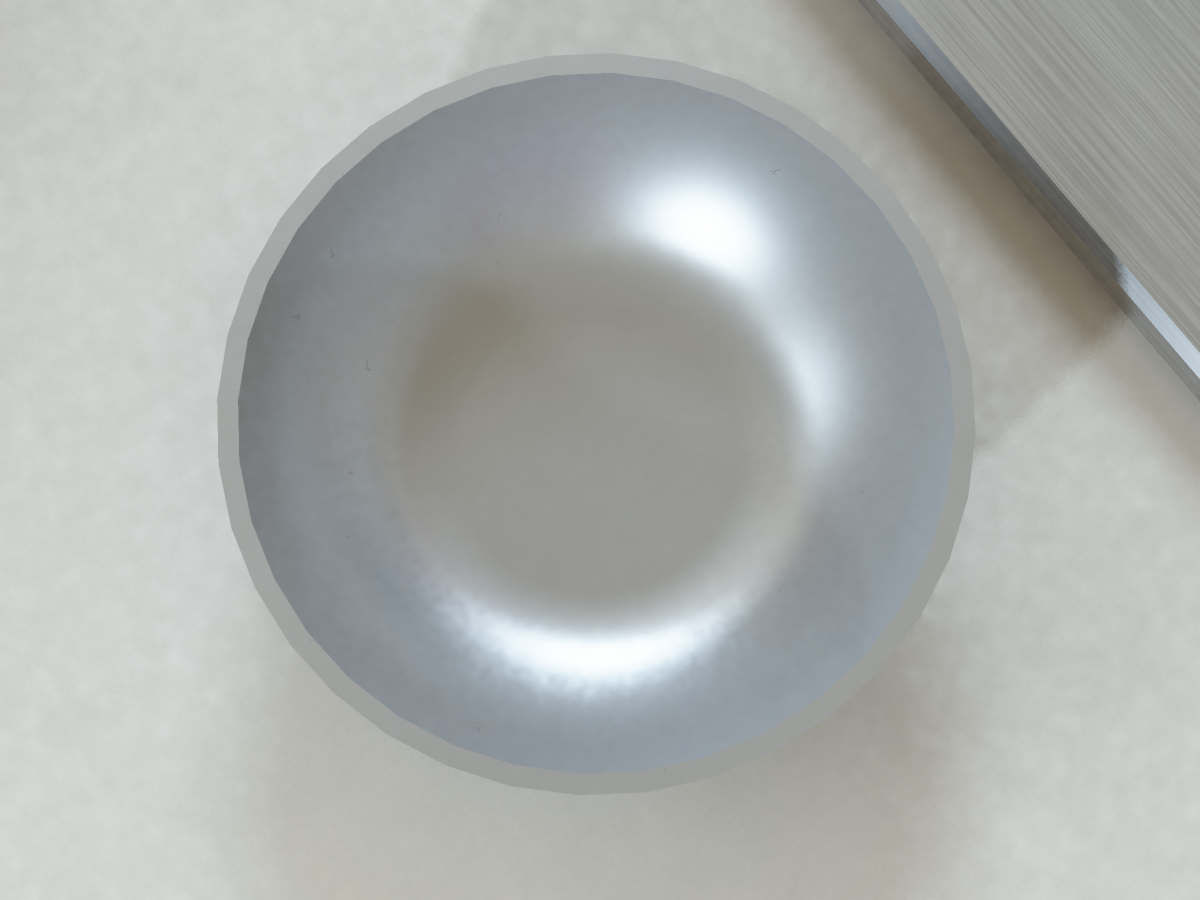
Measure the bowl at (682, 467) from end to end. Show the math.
Physical size ~ 10.8 cm
Edge pixels: (259, 256), (932, 592)
Size in the image = sqrt((932 - 259)**2 + (592 - 256)**2) = 752 px
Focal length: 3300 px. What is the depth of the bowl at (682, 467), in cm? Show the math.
Distance = focal length * physical size / size in the image = 3300 * 10.8 / 752 = 47.4 cm
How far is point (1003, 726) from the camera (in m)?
0.492
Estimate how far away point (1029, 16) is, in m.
0.501
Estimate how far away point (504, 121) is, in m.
0.486
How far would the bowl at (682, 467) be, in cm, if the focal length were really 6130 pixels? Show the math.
Distance = focal length * physical size / size in the image = 6130 * 10.8 / 752 = 88.0 cm
